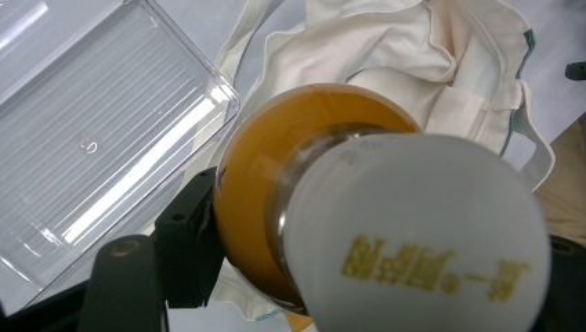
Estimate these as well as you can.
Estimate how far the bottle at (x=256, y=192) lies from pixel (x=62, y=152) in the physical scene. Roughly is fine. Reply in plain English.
From pixel (x=62, y=152) to the bottle at (x=256, y=192) it is 28 centimetres.
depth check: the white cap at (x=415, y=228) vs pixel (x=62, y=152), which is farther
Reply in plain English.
Of the white cap at (x=415, y=228) and pixel (x=62, y=152), the one sitting further away is pixel (x=62, y=152).
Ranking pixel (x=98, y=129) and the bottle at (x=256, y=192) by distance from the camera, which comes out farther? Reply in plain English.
Of the pair pixel (x=98, y=129) and the bottle at (x=256, y=192), the one farther out is pixel (x=98, y=129).
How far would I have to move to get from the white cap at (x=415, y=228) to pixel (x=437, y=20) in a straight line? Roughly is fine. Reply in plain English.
The straight-line distance between the white cap at (x=415, y=228) and pixel (x=437, y=20) is 30 centimetres.
